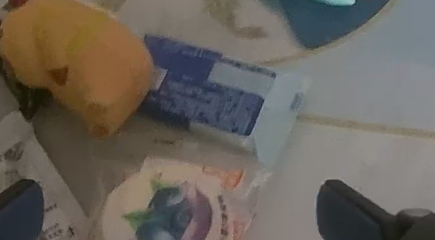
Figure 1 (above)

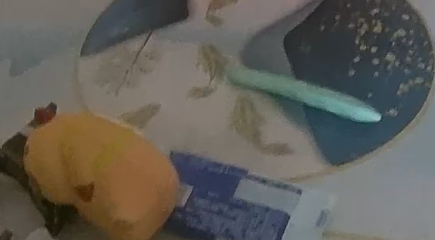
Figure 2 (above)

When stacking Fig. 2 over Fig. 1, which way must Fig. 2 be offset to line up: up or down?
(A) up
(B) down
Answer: A
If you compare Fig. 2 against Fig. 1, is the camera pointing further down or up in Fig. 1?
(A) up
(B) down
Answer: B
